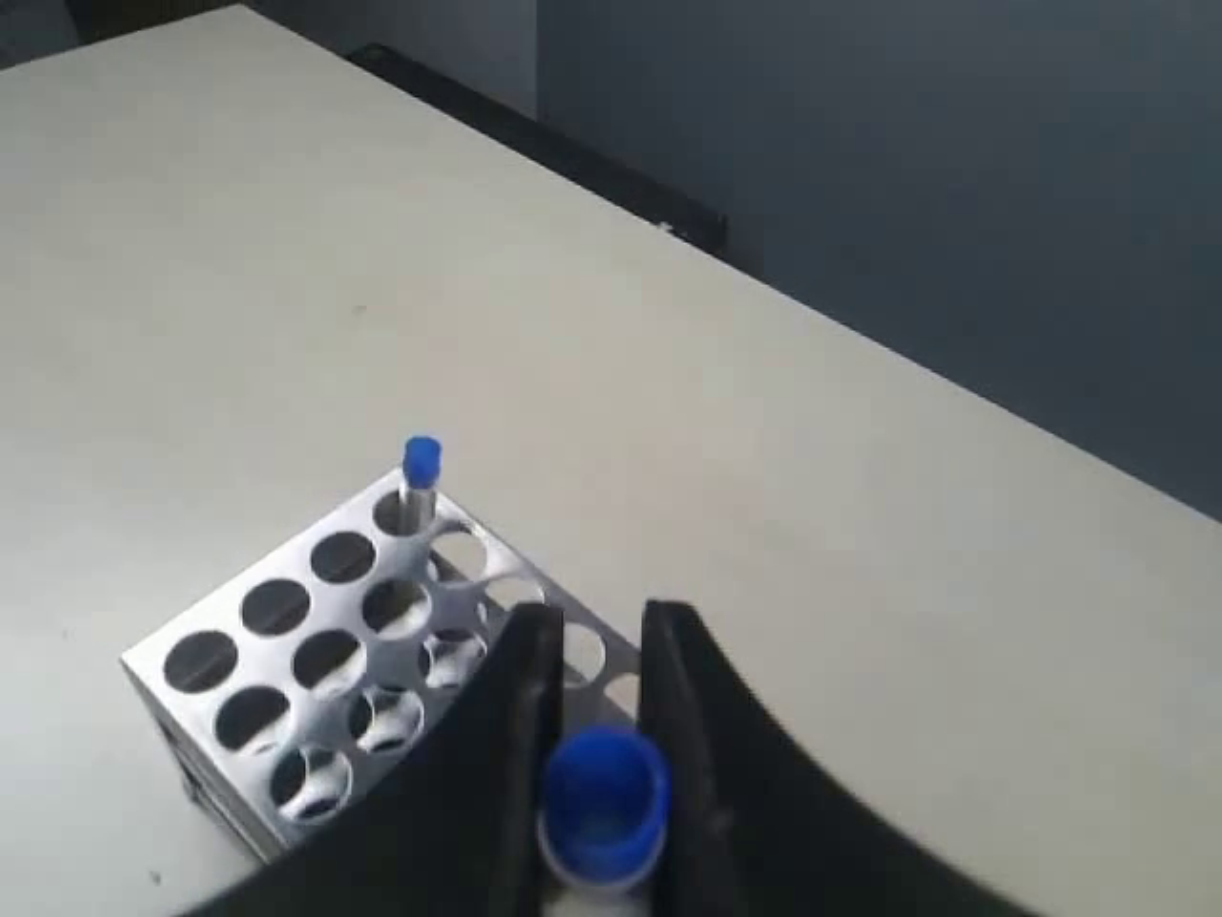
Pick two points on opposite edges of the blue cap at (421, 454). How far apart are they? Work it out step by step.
Real size ~ 1.7 cm
Edge pixels: (421, 436), (421, 488)
Apparent size = 488 - 436 = 52 px
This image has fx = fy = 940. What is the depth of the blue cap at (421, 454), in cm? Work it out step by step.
Depth = focal length * real size / apparent size = 940 * 1.7 / 52 = 30.7 cm
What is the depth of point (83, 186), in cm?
61.3
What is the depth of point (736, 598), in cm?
42.1
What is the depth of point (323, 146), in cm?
67.0
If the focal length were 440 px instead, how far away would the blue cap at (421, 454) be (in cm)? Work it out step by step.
Depth = focal length * real size / apparent size = 440 * 1.7 / 52 = 14.4 cm
